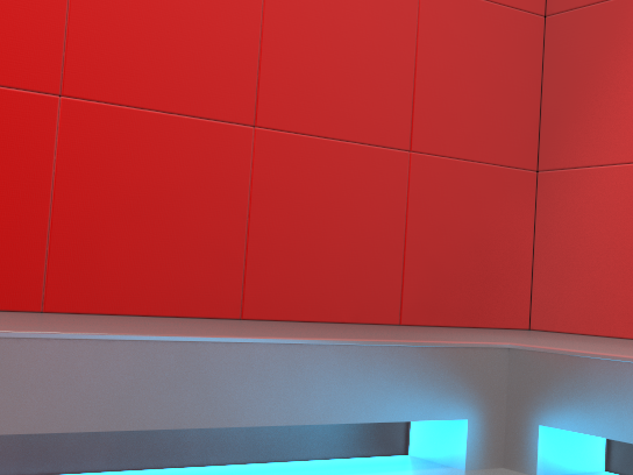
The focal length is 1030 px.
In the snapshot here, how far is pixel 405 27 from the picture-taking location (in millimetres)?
2953

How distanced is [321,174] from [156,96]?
19.7 inches

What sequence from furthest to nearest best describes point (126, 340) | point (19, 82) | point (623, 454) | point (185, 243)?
point (185, 243) > point (19, 82) > point (623, 454) > point (126, 340)

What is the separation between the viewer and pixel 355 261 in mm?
2860

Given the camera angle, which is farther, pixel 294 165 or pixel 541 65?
pixel 541 65

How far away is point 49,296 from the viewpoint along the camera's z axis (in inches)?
95.8

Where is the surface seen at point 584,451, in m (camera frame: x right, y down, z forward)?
(0.55, 0.44, 2.07)

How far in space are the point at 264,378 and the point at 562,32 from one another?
6.00 feet

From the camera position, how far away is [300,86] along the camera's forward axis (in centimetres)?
278

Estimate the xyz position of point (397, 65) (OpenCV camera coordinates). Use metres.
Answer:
(0.23, -0.49, 2.94)

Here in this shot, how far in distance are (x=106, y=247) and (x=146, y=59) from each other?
0.47 metres

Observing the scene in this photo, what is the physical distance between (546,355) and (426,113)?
116cm

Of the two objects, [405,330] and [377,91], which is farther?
[377,91]

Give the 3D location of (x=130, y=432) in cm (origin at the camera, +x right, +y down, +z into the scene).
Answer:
(-33, 35, 190)

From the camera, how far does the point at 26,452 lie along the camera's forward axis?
71.1 inches

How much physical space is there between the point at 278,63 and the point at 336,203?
407 millimetres

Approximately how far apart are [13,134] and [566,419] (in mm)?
1368

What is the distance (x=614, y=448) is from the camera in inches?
82.2

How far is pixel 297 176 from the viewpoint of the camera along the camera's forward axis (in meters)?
2.77

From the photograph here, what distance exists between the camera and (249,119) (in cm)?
270

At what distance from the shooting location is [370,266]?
9.47ft

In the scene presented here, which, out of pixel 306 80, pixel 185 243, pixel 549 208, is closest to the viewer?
pixel 185 243

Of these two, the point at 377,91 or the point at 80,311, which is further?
the point at 377,91
